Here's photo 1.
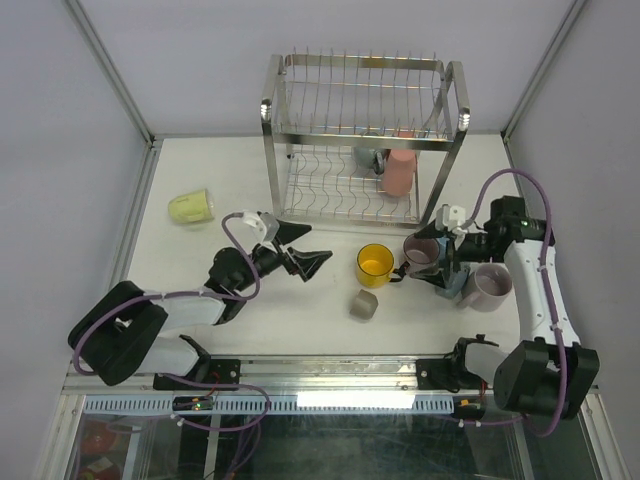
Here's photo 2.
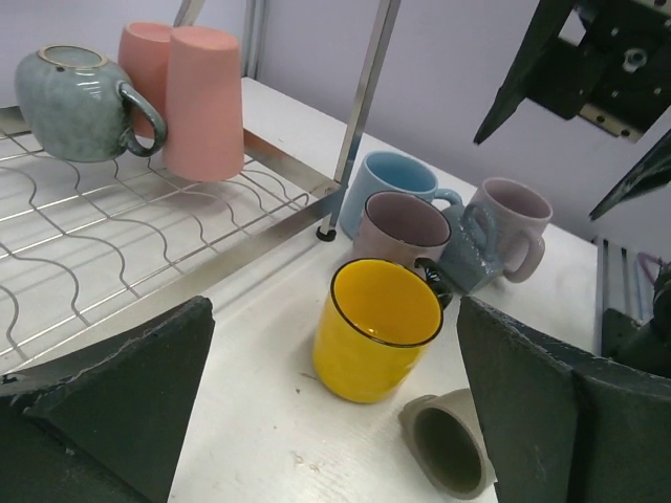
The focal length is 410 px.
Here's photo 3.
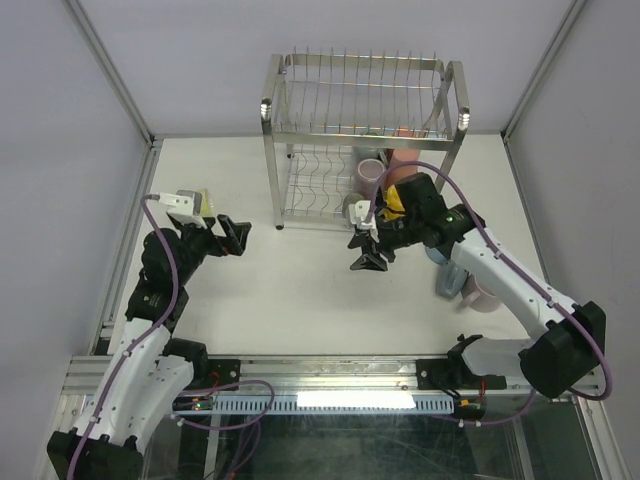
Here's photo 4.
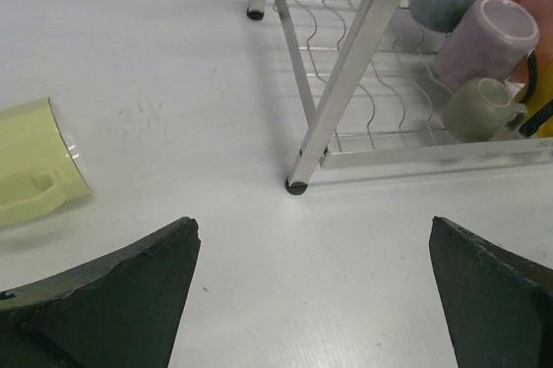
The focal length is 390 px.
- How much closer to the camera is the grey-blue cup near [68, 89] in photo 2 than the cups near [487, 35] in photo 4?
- 62 mm
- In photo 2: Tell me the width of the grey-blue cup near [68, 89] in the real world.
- approx. 103 mm
